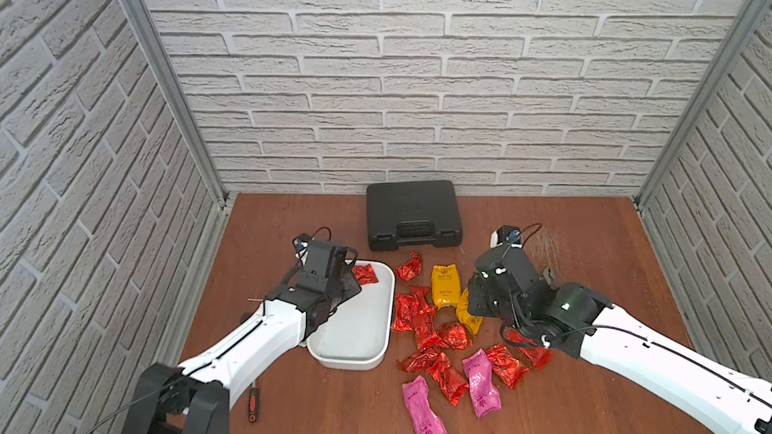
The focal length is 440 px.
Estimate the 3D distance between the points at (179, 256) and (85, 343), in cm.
34.5
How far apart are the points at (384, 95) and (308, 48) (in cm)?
19.3
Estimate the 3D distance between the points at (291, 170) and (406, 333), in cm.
56.0
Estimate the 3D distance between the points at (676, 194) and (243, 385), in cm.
110.2
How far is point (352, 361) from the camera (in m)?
0.864
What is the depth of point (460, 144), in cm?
114.3
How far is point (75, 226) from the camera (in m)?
0.723
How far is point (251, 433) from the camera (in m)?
0.839
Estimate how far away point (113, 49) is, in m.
0.817
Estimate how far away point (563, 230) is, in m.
1.173
